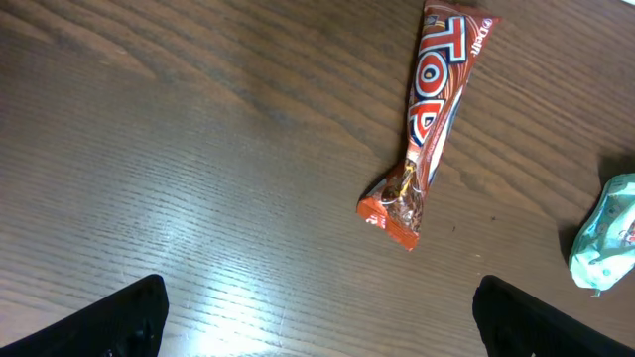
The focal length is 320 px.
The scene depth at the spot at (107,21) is 8.0 inches.
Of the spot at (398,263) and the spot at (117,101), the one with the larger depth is the spot at (398,263).
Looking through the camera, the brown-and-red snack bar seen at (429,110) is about 8.5 inches away.
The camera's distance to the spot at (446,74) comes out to 8.4 inches.
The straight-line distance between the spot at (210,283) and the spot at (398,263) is 6.1 inches.
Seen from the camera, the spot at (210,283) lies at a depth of 9.8 inches.
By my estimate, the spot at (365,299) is 10.9 inches from the camera.
